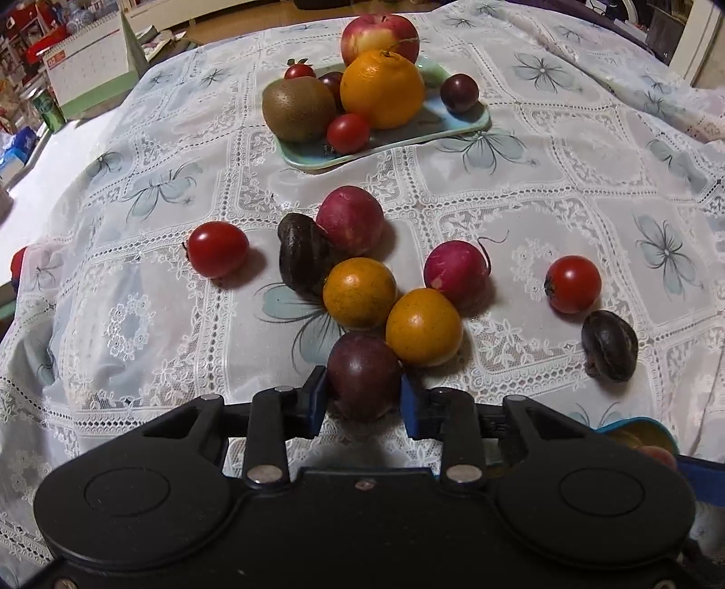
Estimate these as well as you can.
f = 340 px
Q: For this image, determine the depth of point x=276, y=267.
A: 19.6cm
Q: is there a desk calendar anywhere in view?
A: Yes, a standing calendar is at the upper left.
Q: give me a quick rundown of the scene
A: A black gripper is reaching over a table with a lacy, flower-patterned white cloth. Assorted fruit and vegetables are spread on the cloth, with more on a plate toward the back. Household clutter is visible at the upper left.
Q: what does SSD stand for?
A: Solid-state drive
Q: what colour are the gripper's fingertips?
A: The fingertips are blue.
Q: Determine whether the dark purple plum located at x=365, y=378 or the pale green plate located at x=458, y=129 is closer to the camera.
A: the dark purple plum
Q: I want the one farther from the camera, point x=293, y=214 or point x=348, y=103.
A: point x=348, y=103
Q: Where along the depth axis is point x=270, y=68, counting from the camera?
A: 32.8cm
